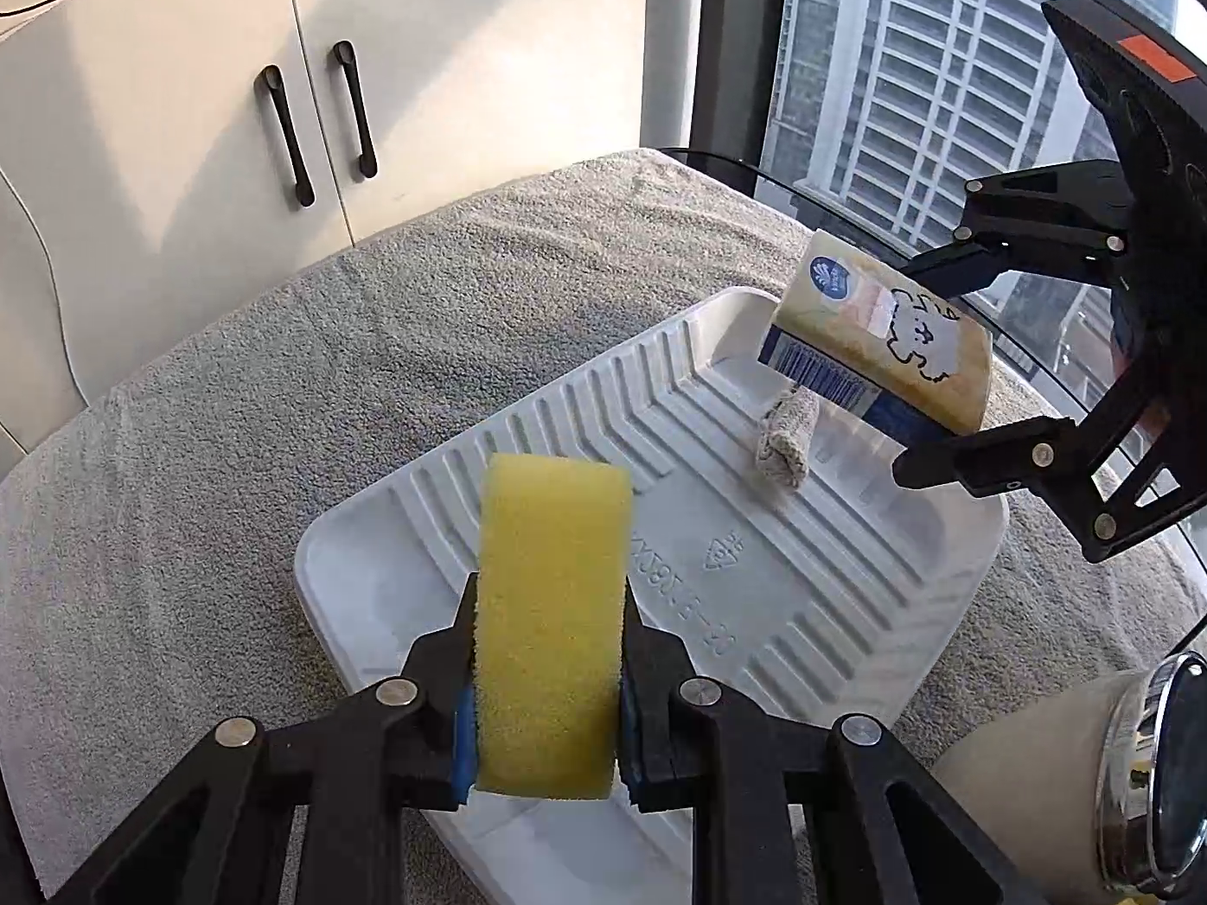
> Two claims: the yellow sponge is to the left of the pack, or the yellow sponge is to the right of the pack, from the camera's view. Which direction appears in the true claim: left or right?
Left.
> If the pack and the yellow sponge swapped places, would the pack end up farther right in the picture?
No.
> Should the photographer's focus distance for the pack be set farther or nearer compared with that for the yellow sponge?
Farther.
